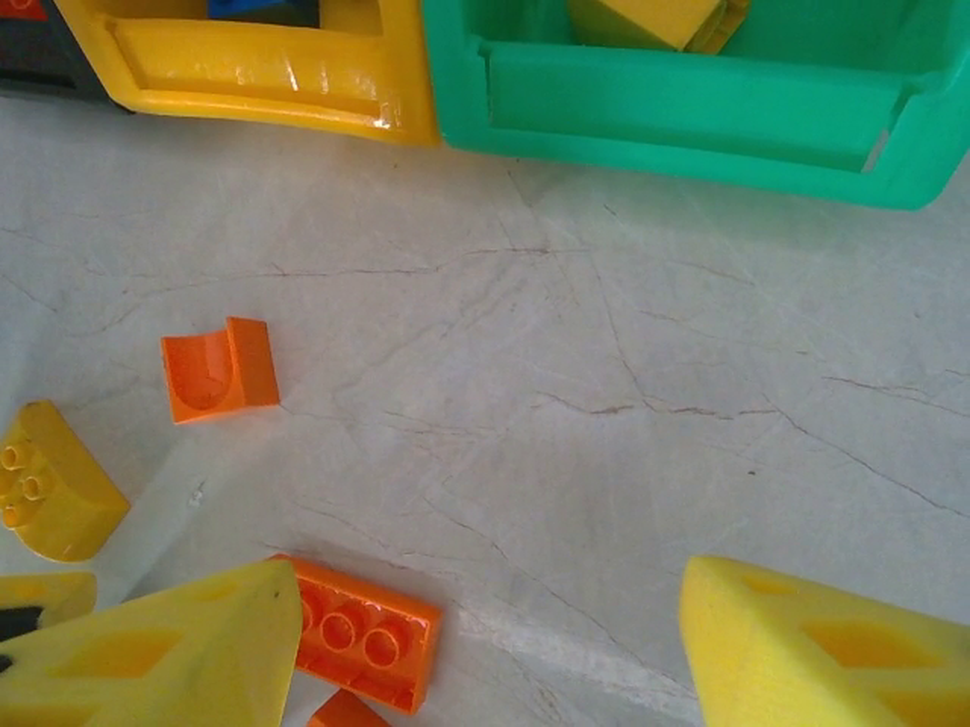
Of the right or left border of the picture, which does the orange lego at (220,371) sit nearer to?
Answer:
Left.
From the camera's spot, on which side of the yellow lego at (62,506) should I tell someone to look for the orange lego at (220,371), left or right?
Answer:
Right.
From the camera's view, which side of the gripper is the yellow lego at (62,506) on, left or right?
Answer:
Left.
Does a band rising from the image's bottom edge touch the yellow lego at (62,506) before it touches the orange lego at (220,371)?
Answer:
Yes.
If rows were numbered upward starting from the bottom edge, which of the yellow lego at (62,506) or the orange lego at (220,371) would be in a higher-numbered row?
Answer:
The orange lego.
